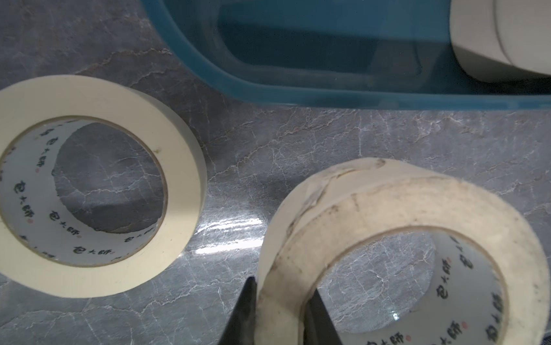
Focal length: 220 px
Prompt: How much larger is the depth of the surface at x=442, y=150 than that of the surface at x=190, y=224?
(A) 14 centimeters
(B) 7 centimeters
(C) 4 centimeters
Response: B

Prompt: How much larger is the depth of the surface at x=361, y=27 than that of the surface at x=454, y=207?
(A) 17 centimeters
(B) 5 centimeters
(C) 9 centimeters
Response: C

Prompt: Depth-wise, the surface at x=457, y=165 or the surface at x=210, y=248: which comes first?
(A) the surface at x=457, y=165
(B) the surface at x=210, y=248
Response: B

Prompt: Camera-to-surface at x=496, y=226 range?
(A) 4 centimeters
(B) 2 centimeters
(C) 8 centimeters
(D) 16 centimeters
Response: C

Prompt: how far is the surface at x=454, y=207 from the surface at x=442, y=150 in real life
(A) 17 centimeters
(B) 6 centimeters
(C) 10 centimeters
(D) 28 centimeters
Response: A

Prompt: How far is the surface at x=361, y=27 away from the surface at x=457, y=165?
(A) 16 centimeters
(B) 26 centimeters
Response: A

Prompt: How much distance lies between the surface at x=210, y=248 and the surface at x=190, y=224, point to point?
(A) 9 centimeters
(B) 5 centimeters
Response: B

